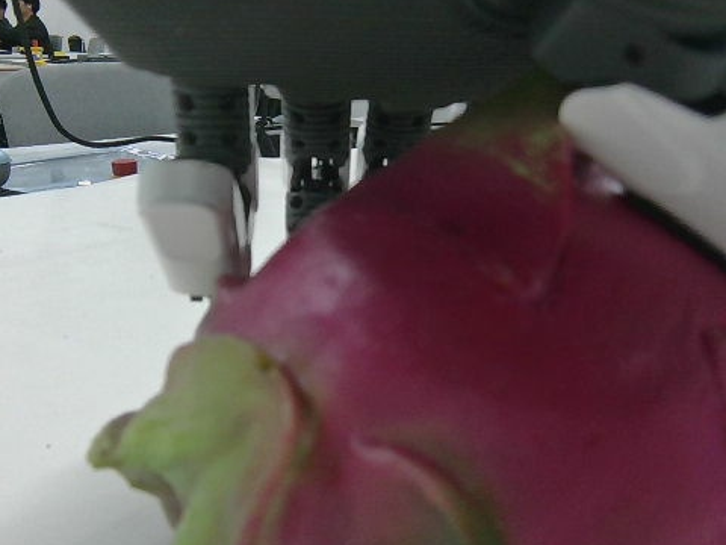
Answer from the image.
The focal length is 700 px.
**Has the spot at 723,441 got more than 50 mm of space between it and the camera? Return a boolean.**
True

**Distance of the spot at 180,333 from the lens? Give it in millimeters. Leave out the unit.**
289

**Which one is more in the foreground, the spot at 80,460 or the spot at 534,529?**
spot at 534,529

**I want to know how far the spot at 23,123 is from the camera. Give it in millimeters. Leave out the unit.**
1187

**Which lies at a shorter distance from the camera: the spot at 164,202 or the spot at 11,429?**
spot at 164,202

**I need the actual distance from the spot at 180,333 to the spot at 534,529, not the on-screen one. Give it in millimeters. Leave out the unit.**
230

